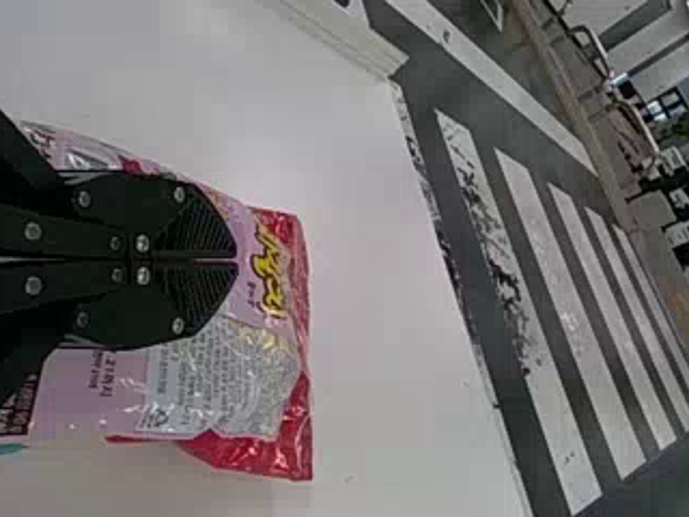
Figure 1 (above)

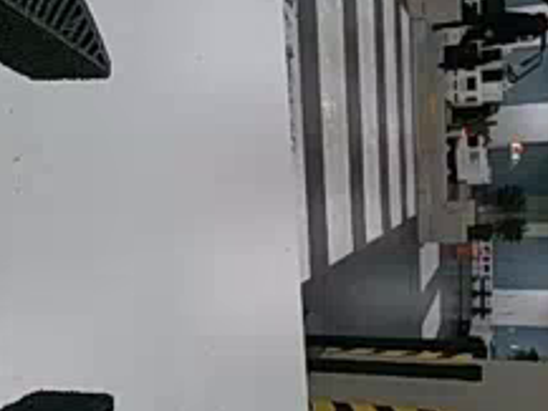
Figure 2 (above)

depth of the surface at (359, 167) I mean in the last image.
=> 155.7 inches.
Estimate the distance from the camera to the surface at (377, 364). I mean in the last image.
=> Estimated at 89.3 inches.
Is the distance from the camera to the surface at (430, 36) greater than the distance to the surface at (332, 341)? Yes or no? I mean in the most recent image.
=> Yes
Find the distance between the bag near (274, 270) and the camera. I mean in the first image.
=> I'd say 10.9 inches.
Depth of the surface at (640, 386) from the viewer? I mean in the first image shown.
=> Around 133.2 inches.
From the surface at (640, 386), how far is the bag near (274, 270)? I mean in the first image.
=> 156.9 inches or so.
